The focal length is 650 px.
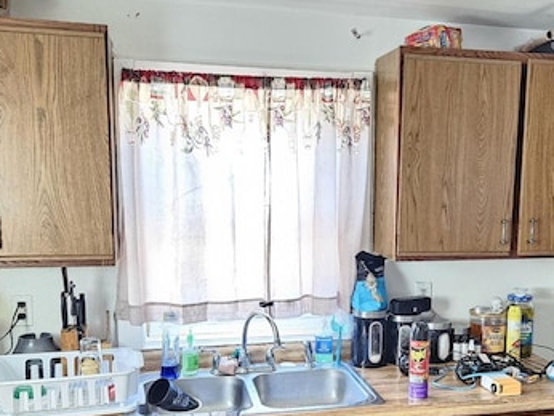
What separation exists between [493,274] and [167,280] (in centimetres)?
145

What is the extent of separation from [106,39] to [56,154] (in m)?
0.42

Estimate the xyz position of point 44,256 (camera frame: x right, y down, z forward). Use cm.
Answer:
(-78, 17, 231)

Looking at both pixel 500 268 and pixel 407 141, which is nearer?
pixel 407 141

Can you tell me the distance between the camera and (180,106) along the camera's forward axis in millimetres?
2603

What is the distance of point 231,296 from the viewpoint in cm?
268

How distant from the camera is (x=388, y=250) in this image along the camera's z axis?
256cm

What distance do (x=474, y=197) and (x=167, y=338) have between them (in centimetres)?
132

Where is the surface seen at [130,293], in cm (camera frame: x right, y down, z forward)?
(-56, 34, 259)

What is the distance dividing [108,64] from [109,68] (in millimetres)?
22

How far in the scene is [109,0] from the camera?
265 cm

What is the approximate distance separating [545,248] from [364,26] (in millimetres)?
1184

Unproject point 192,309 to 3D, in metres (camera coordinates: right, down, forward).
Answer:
(-0.33, 0.41, 2.63)

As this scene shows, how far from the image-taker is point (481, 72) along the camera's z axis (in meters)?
2.48

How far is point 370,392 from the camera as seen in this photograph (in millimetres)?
2271

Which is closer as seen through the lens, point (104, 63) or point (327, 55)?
point (104, 63)

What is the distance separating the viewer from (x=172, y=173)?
262 centimetres

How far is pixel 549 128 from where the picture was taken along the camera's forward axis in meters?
2.51

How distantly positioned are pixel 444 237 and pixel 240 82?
100cm

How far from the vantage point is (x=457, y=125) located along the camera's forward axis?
8.12ft
